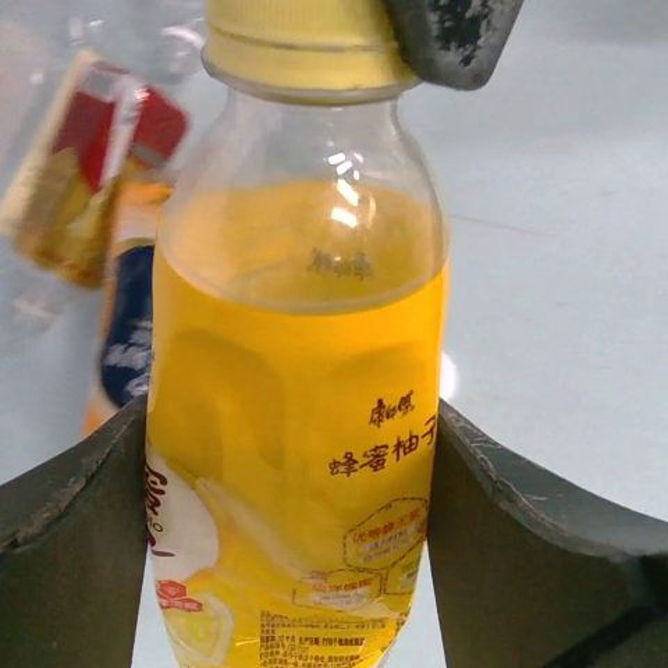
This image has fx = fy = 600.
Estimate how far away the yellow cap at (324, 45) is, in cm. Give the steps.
Actual size ≈ 2.5 cm
Edges: (206, 45), (397, 45)
Apparent size = 397 - 206 = 191 px
Distance from the camera = focal length · actual size / apparent size = 600 · 2.5 / 191 = 7.9 cm
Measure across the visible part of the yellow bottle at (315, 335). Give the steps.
Actual size ≈ 4.9 cm
Edges: (154, 329), (440, 340)
Apparent size = √((440 - 154)² + (340 - 329)²) = 286 px
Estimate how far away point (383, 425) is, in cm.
10.2
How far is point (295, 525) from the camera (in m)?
0.11
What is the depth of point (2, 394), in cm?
45.3
